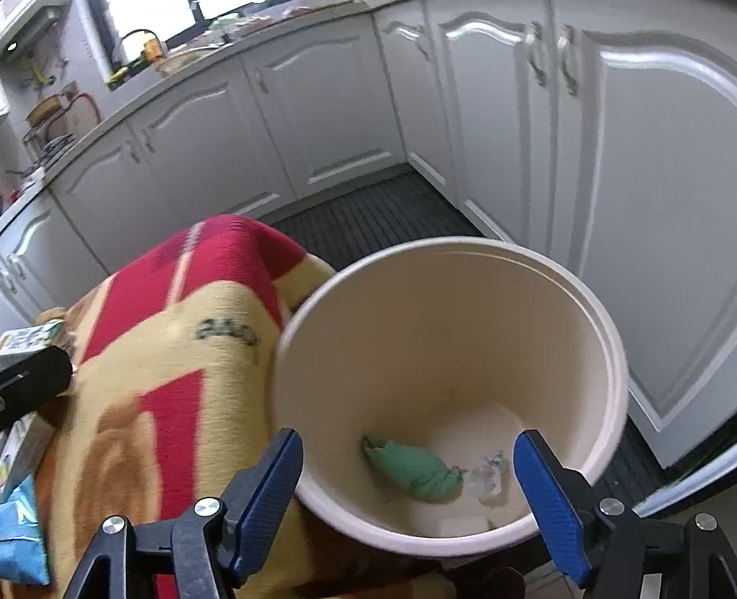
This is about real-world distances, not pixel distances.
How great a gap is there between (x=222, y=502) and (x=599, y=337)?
0.839 feet

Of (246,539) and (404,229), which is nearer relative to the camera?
(246,539)

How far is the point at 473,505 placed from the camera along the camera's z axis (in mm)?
328

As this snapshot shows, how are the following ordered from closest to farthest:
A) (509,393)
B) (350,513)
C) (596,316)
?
(350,513) → (596,316) → (509,393)

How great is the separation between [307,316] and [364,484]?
0.193 meters

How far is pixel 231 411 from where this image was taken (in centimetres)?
18.1

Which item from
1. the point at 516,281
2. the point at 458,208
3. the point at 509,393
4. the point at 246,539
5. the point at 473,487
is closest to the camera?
the point at 246,539

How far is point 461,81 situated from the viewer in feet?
2.220

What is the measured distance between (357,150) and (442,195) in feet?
1.292

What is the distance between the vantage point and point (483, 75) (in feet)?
1.898

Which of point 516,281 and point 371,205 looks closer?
point 516,281

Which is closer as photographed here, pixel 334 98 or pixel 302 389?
pixel 302 389

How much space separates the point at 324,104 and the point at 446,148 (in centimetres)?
53.2

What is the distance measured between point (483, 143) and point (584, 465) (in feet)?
2.428

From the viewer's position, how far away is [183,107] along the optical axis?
1.007m

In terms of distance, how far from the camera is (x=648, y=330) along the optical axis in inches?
15.90

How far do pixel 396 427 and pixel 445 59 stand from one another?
2.627ft

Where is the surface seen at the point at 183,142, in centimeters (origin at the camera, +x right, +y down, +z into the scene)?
(-69.2, -59.9, 109.2)

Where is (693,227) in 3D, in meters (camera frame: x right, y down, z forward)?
(0.363, -0.100, 0.268)

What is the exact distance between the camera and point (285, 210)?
1413 millimetres

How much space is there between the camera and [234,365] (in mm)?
206

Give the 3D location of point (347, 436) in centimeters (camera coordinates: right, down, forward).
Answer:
(-2.5, 14.6, 35.8)

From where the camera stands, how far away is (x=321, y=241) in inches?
48.52
